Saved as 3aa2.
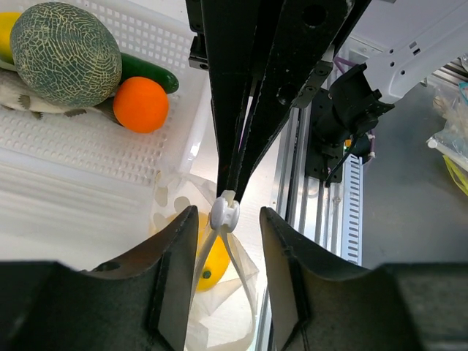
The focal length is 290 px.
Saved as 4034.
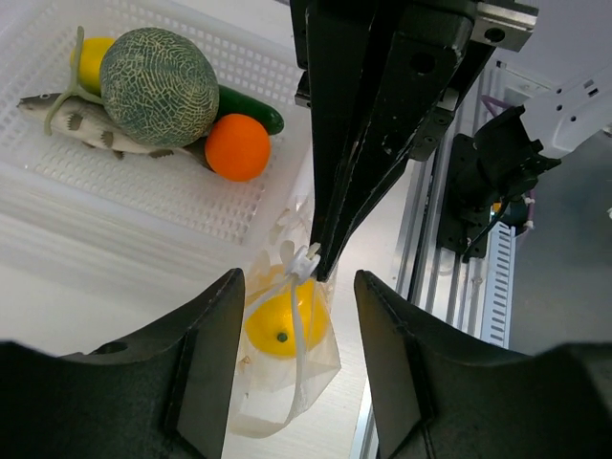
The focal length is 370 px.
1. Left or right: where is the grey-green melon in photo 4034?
left
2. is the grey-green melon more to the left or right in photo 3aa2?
left
